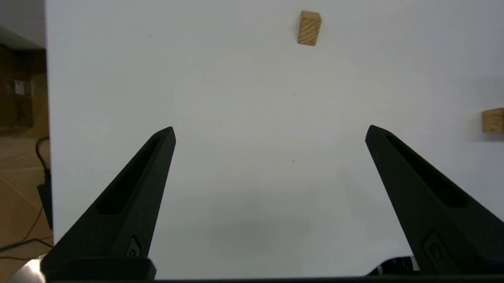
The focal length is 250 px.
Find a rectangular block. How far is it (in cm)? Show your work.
Location: (310, 22)
Opposite edges: (299, 27), (319, 29)
Apparent size = sqrt((319 - 299)**2 + (29 - 27)**2) = 20 px
Real size ~ 2.6 cm
Depth = focal length * real size / apparent size = 250 * 2.6 / 20 = 32.5 cm
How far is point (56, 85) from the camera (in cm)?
33.7
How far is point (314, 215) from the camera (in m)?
0.338
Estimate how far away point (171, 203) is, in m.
0.334
